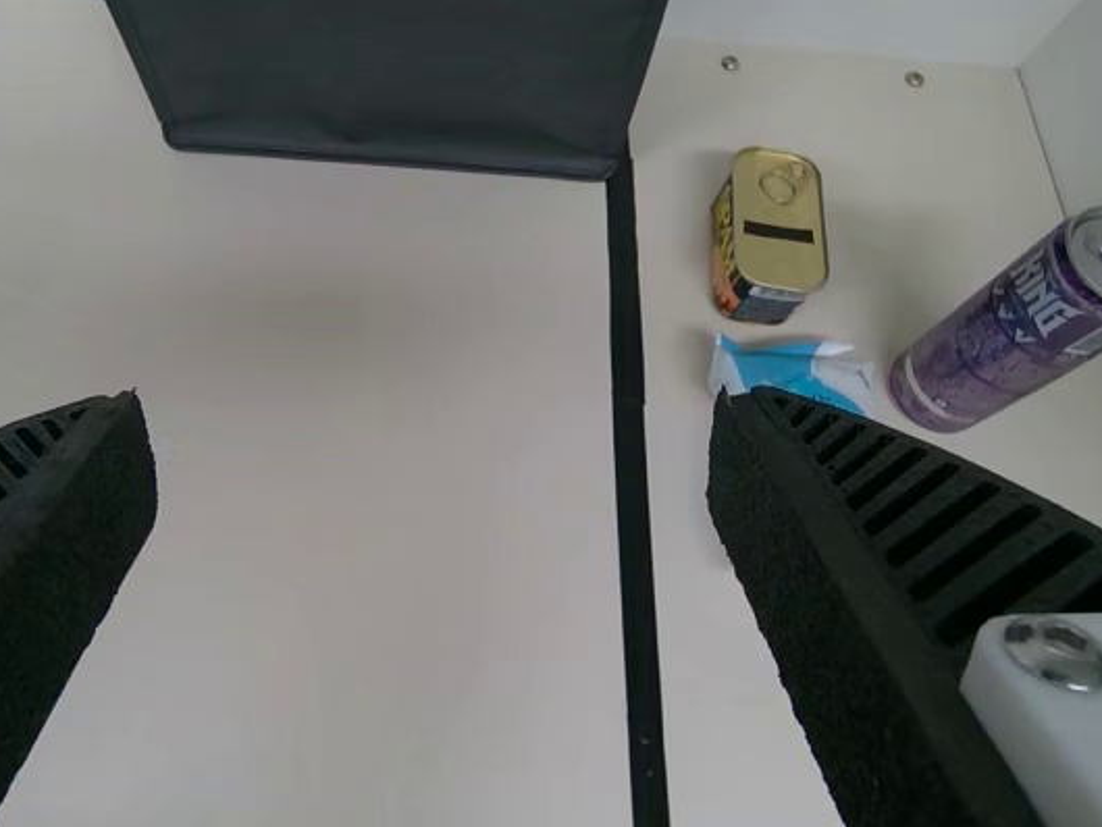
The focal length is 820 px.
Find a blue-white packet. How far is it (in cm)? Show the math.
Position in the image: (795, 370)
Opposite edges: (712, 359), (877, 382)
Size in pixels = √((877 - 712)² + (382 - 359)²) = 167 px
Actual size ≈ 8.7 cm
Depth = focal length · actual size / size in pixels = 820 · 8.7 / 167 = 42.7 cm
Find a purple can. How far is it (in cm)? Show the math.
Position in the image: (1028, 318)
Opposite edges: (1002, 273), (1060, 376)
Size in pixels = √((1060 - 1002)² + (376 - 273)²) = 118 px
Actual size ≈ 5.7 cm
Depth = focal length · actual size / size in pixels = 820 · 5.7 / 118 = 39.6 cm
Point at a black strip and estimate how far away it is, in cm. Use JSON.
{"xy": [637, 489], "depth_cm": 45.1}
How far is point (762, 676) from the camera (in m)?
0.413
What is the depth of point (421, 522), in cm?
43.4
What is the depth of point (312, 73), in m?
0.471
